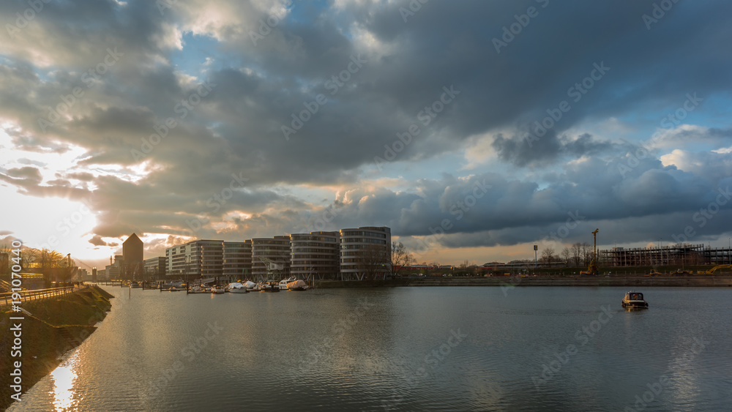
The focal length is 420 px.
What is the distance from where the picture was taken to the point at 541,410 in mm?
27000

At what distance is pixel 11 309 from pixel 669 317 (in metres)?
91.3

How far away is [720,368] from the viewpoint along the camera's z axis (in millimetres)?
36625

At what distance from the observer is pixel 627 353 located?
4325cm

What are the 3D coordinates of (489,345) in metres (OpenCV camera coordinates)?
(14.05, 15.93, 47.75)

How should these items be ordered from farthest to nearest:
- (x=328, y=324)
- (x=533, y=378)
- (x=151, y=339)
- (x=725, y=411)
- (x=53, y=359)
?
(x=328, y=324) → (x=151, y=339) → (x=53, y=359) → (x=533, y=378) → (x=725, y=411)

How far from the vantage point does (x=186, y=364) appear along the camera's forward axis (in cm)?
4047

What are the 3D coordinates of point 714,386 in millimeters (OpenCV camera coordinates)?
(26123, 13570, 31453)

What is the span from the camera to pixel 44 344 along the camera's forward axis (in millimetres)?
41125

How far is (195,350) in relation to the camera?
47500 millimetres

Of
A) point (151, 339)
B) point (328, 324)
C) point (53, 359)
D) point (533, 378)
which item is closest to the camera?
point (533, 378)

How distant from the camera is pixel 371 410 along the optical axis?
27094 mm

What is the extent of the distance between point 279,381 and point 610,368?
95.2ft

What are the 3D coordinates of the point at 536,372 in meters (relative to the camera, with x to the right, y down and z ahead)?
(14.71, 14.36, 36.22)

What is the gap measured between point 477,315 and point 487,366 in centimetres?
4236

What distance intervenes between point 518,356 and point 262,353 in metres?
26.8

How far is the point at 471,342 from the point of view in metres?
50.3

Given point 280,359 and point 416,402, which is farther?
point 280,359

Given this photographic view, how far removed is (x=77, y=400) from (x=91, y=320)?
5223 cm

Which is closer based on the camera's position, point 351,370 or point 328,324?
point 351,370

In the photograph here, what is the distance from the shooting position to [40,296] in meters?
59.4

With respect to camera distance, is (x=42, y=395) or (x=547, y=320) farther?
(x=547, y=320)

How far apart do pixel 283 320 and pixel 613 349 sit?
169 feet
